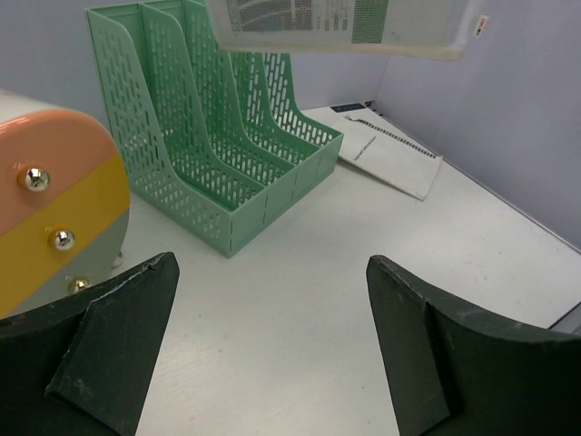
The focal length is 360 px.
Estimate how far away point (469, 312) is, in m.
0.08
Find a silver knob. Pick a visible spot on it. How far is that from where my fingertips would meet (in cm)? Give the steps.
Where the fingertips would meet: at (270, 261), depth ~ 14.9 cm
Silver knob: at (34, 179), depth ~ 29.5 cm
Forward = object depth - fingertip depth = 29.5 - 14.9 = 14.6 cm
Right of the fingertips ~ -20.3 cm
Down from the fingertips ~ -5.2 cm
Distance = sqrt(forward**2 + right**2 + down**2) = sqrt(14.6**2 + (-20.3)**2 + (-5.2)**2) = 25.5 cm
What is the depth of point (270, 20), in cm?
40.4
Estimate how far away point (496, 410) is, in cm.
6.2
